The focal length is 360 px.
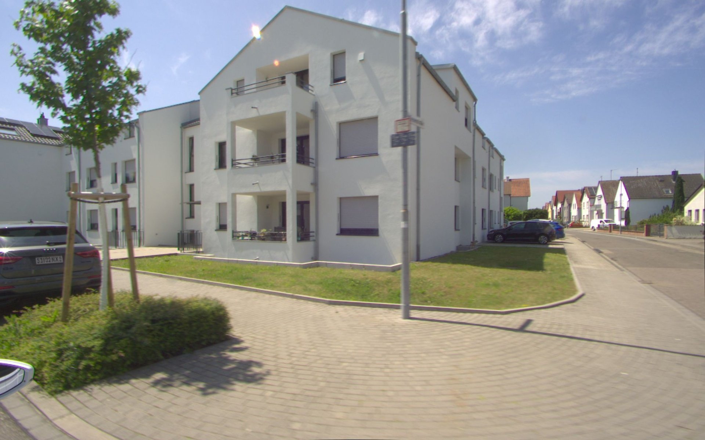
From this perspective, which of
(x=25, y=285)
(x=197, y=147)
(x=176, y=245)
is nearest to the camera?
(x=25, y=285)

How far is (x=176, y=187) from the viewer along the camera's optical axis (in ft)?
74.7

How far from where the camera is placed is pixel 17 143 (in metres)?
26.0

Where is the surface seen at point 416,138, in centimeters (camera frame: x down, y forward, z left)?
(-129, 551, -98)

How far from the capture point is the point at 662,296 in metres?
8.09

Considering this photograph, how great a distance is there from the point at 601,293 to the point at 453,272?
386 centimetres

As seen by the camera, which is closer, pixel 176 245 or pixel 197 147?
pixel 176 245

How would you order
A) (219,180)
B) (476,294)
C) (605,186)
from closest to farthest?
(476,294) → (219,180) → (605,186)

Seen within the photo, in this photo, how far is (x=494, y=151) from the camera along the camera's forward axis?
98.2 ft

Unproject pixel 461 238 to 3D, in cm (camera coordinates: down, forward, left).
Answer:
(70, 2229, -672)

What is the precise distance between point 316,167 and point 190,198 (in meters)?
12.7

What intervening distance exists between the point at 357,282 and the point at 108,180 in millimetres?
21861

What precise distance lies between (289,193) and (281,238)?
271 centimetres

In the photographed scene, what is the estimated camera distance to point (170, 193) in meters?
22.5

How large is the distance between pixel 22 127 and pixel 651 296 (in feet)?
130

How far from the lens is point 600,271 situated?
1143 centimetres

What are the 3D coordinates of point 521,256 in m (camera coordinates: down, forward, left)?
(1.18, 14.76, -6.91)

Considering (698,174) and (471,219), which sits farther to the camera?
(698,174)

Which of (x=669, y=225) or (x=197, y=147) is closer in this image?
(x=197, y=147)

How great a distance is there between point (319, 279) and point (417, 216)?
498 centimetres

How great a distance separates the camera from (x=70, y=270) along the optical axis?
4.54 m

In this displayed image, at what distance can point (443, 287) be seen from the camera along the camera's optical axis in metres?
9.33

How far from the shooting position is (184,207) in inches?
913
